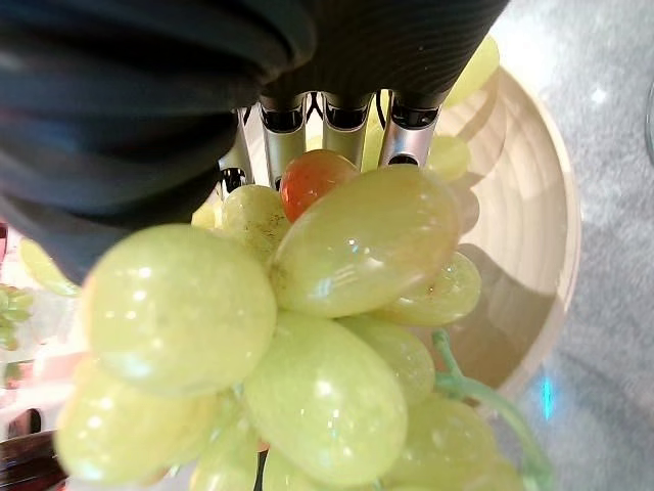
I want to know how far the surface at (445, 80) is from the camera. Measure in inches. 3.3 inches.
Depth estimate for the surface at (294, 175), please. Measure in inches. 3.9 inches.
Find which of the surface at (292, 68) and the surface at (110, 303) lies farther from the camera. The surface at (292, 68).
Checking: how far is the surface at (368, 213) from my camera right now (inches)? 2.5 inches.
